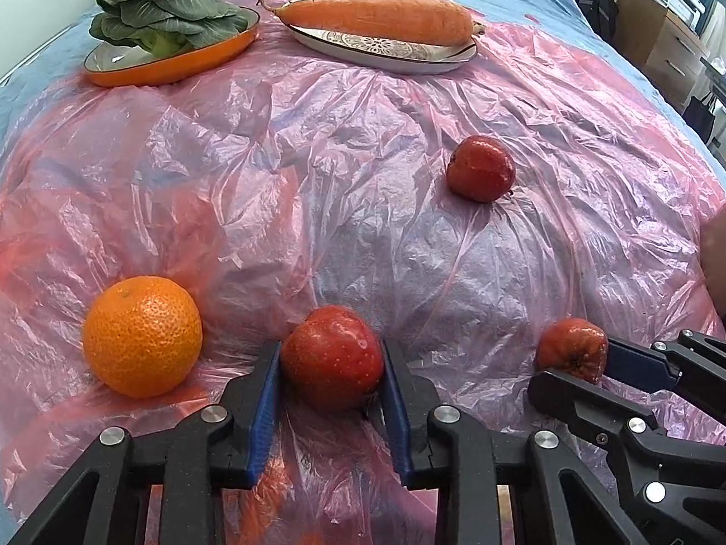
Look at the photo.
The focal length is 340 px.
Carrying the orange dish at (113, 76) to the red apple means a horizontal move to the right in the frame.
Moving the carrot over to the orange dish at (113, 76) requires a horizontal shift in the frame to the left.
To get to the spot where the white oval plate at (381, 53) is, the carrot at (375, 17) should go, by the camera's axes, 2 millimetres to the right, 44 millimetres down and 5 millimetres back.
